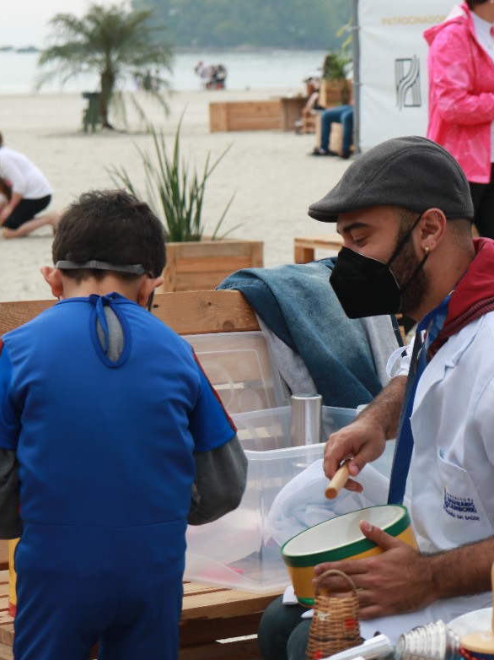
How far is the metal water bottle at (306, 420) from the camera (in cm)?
390.4
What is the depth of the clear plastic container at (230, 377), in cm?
407.4
